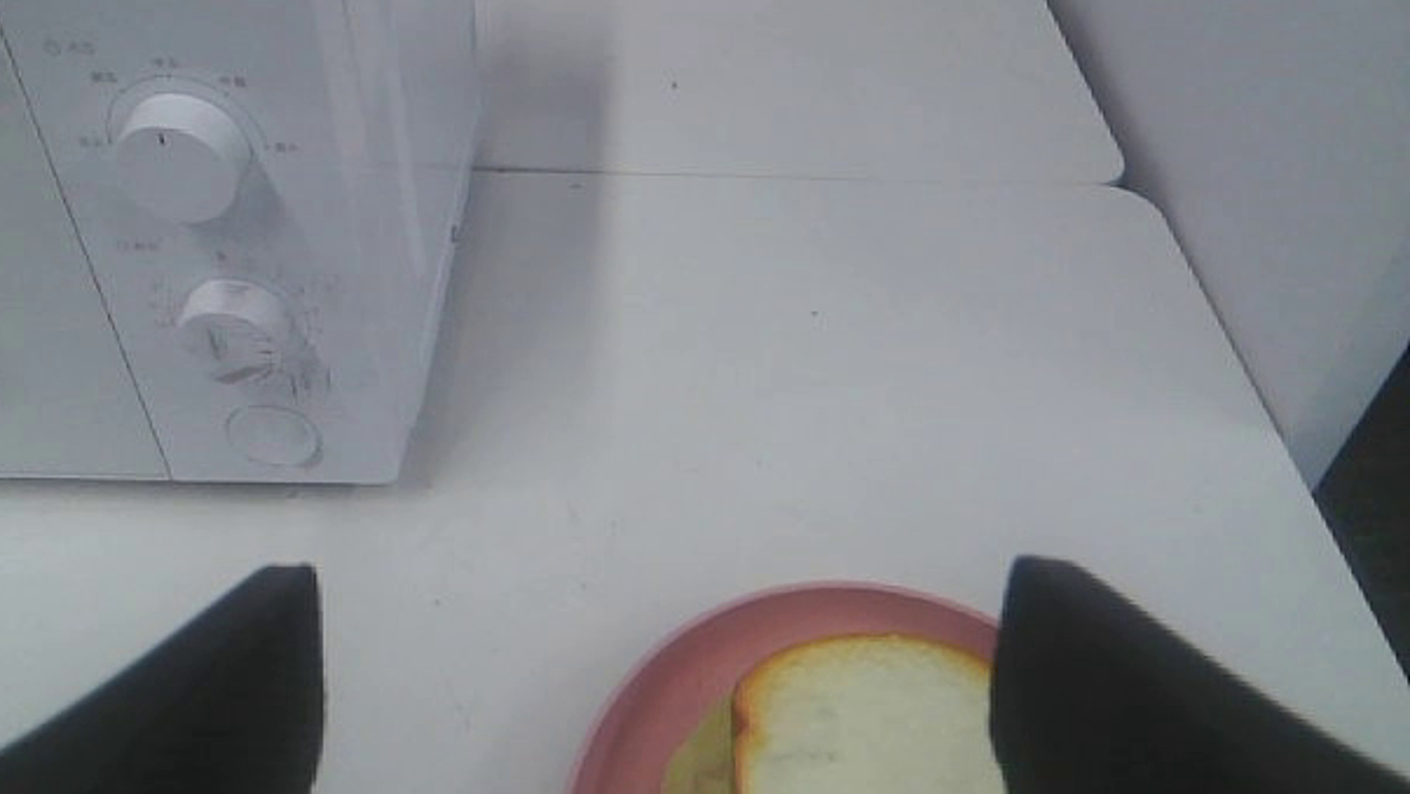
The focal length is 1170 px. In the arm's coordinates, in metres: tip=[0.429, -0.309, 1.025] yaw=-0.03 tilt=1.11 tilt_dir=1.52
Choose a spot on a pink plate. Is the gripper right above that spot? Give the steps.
Pink plate: pixel (603, 785)
Spot straight below the gripper: below the picture
Error right in the picture ~ 0.000 m
Error up in the picture ~ 0.099 m
Picture right, in the arm's axes = (cos(yaw), sin(yaw)) = (cos(-0.03), sin(-0.03)) = (1.000, -0.030)
Picture up, in the arm's axes = (-sin(yaw), cos(yaw)) = (0.030, 1.000)
Move = error right * picture right + error up * picture up = 0.000 * (1.000, -0.030) + 0.099 * (0.030, 1.000) = (0.003, 0.099) m
New position = tip + move = (0.429, -0.309) + (0.003, 0.099) = (0.432, -0.210) m
Length of the move = sqrt(0.003**2 + 0.099**2) = 0.099 m
Lined up (within 0.02 m)? 0.099 >= 0.02, so no
